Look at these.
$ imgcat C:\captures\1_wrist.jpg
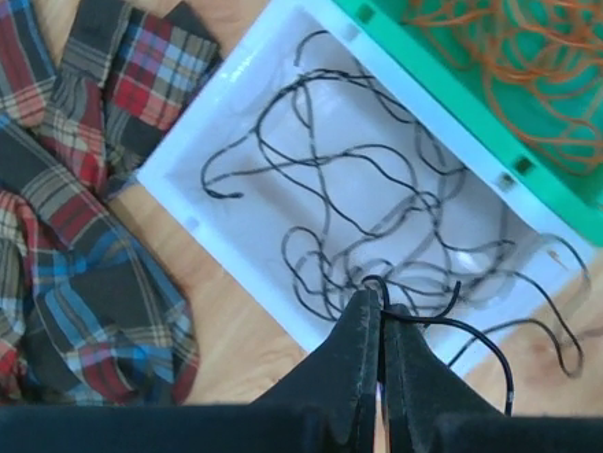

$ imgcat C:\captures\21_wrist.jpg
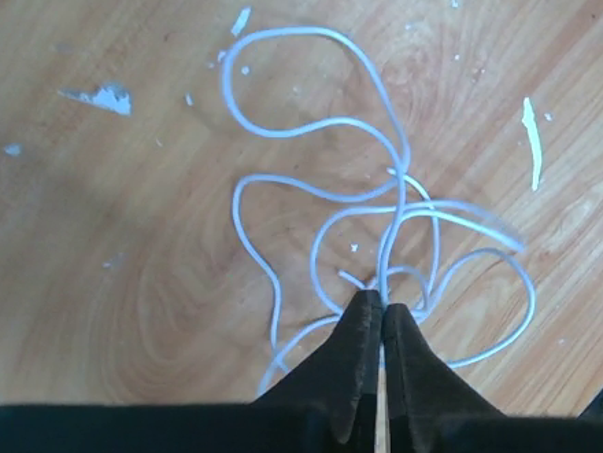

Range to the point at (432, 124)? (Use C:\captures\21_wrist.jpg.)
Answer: 19.2cm
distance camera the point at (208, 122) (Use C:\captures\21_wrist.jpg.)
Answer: 17.8cm
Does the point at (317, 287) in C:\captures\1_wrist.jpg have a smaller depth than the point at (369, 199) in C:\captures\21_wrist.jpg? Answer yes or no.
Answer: no
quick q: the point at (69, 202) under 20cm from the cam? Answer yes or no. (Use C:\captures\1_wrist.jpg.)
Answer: no
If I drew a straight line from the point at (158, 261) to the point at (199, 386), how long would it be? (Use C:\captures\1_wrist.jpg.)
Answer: 8.3cm
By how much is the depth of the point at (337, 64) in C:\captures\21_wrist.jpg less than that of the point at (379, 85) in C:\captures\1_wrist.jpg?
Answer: 13.1cm
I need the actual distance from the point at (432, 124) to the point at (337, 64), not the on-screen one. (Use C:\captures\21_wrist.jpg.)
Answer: 3.7cm
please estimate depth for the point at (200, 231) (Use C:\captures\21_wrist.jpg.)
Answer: 18.8cm
